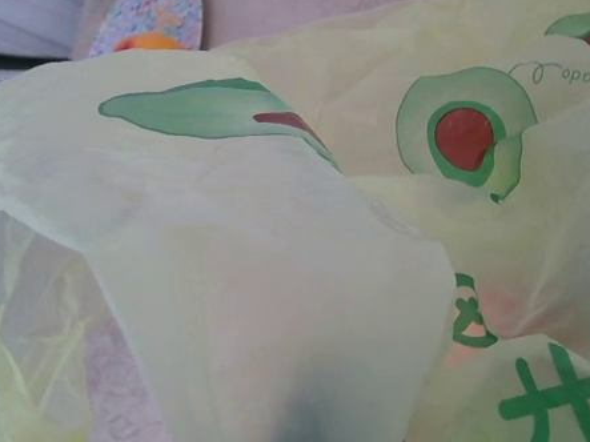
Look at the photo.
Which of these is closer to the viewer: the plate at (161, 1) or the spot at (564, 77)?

Closer: the spot at (564, 77)

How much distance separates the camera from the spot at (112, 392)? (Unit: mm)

487 millimeters, roughly.

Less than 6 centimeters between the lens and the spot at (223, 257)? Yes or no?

No

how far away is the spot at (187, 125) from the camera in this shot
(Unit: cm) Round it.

I'd estimate 12 centimeters.

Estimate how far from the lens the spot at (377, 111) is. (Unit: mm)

297 millimeters or so.

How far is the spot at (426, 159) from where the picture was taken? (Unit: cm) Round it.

Approximately 26 centimeters.

